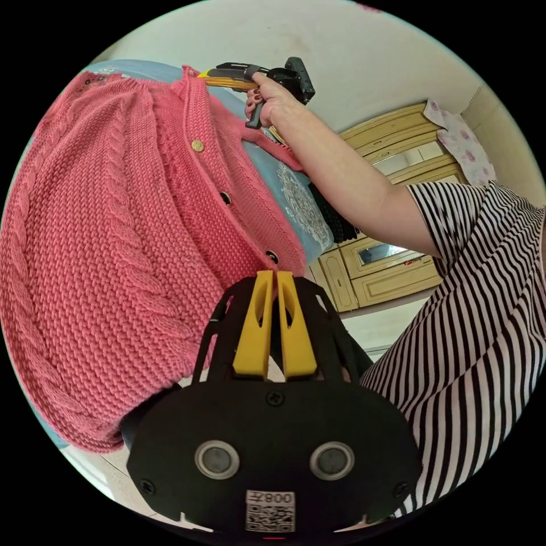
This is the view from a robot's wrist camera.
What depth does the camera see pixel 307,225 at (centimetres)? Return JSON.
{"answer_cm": 50.1}
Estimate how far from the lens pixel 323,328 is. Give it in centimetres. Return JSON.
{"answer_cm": 7.9}
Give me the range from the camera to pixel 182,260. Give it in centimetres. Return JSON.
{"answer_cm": 15.3}
